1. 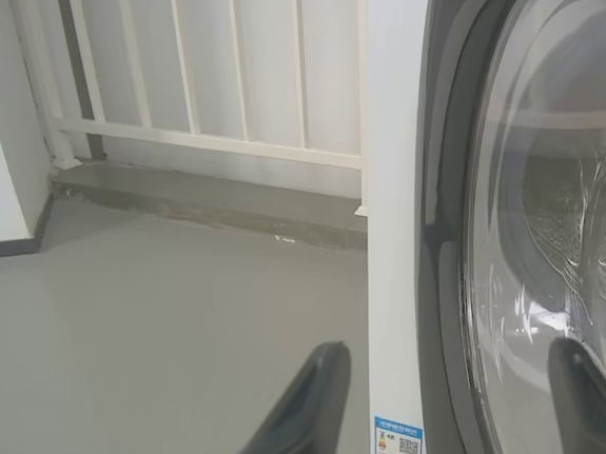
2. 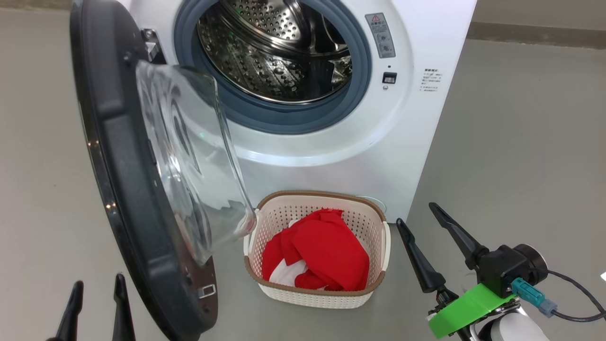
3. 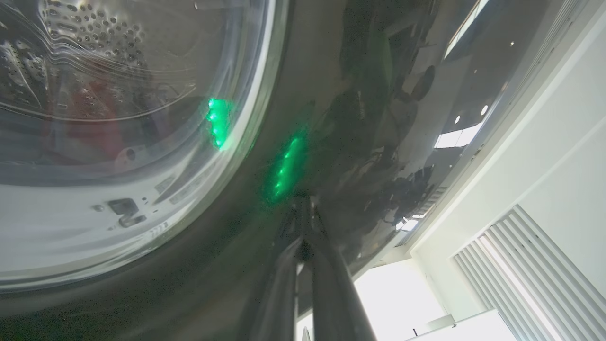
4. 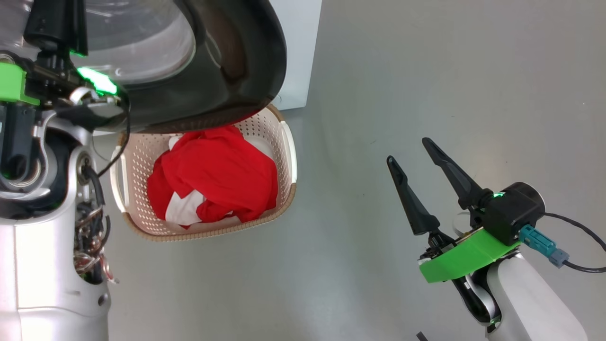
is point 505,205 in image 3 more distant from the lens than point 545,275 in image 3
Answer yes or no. yes
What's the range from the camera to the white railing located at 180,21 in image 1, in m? around 1.7 metres
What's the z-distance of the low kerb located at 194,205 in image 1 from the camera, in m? around 1.8 metres
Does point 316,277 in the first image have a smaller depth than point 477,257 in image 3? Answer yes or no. yes
